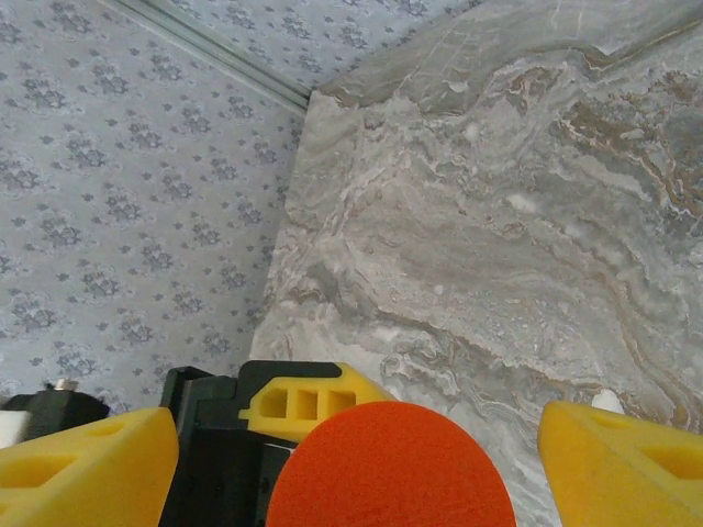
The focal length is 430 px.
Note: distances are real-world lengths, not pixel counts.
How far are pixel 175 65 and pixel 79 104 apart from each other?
159 mm

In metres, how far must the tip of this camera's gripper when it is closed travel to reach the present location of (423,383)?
0.342

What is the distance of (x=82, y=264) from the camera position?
0.600 meters

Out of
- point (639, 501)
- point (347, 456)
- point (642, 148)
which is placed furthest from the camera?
point (642, 148)

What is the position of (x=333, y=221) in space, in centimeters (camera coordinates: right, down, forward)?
(-2.8, -6.0, 60.7)

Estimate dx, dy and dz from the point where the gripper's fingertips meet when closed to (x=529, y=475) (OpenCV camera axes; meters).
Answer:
(0.133, 0.125, 0.228)

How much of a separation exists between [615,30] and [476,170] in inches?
6.36

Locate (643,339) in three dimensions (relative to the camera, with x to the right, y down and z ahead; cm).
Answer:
(19.8, 5.2, 28.9)

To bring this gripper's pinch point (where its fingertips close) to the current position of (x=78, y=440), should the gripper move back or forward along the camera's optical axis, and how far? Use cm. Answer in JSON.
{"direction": "back", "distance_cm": 1.8}

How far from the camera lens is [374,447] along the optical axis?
86 mm

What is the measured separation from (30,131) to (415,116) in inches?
19.88

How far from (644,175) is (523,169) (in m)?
0.101

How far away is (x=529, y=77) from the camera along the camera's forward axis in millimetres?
415

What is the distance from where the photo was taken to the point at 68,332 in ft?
1.936

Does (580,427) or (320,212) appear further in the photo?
(320,212)

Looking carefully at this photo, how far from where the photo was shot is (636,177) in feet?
1.045

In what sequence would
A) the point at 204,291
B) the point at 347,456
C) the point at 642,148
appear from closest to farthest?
1. the point at 347,456
2. the point at 642,148
3. the point at 204,291

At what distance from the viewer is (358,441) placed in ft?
0.288

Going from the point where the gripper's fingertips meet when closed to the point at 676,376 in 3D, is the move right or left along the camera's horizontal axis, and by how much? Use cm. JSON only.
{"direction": "right", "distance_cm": 20.5}

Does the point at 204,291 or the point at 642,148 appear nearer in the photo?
the point at 642,148

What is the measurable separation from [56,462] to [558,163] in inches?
15.54

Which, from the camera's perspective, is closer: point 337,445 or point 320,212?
point 337,445

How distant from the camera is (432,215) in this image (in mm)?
466

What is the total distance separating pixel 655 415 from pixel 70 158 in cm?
71.0

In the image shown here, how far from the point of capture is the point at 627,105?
33.7 centimetres

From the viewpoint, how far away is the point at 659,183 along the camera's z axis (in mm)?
306

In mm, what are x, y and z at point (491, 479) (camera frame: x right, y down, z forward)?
(26, 41, 80)
